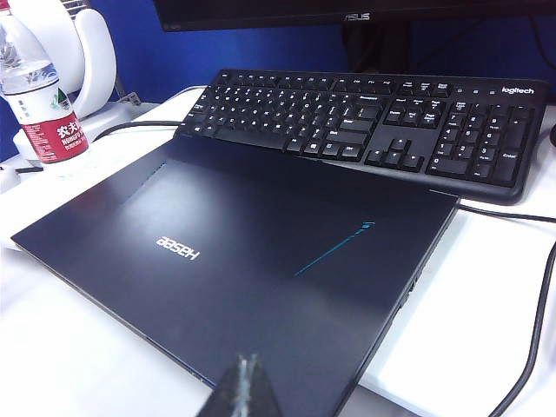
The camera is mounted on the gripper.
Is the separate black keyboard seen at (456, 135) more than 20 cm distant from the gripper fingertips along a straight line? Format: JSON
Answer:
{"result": true}
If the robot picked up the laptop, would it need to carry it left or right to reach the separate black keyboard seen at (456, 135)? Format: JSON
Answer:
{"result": "right"}
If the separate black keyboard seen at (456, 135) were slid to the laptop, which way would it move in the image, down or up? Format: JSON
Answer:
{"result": "down"}
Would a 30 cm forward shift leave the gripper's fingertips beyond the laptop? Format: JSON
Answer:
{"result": true}
